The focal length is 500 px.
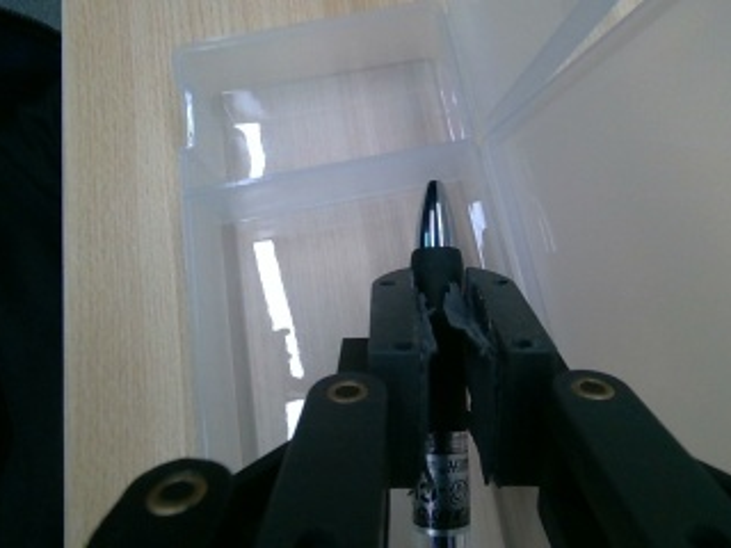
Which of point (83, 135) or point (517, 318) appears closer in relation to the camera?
point (517, 318)

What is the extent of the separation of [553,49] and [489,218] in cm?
5.8

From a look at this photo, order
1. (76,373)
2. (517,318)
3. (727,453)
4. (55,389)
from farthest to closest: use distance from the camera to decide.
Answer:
(55,389), (76,373), (727,453), (517,318)

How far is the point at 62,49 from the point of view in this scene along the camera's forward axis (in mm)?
159

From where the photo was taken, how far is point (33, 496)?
5.89 inches

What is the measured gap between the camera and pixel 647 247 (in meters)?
0.125

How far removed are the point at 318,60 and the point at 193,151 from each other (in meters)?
0.046

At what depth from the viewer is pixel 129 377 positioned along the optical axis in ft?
0.425

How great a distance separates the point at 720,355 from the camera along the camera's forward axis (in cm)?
11.6

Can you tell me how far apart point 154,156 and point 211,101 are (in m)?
0.023

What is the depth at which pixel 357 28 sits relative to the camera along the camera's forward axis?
0.496 ft

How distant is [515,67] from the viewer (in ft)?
0.469

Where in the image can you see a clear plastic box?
[213, 199]

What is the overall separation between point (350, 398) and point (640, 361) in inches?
3.36

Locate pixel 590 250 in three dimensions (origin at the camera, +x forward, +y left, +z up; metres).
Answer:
(0.126, -0.059, 0.006)

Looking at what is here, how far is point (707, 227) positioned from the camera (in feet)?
0.409

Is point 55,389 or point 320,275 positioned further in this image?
point 55,389

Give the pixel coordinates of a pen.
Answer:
(435, 234)

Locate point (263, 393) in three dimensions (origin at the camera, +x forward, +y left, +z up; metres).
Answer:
(0.125, 0.025, -0.030)
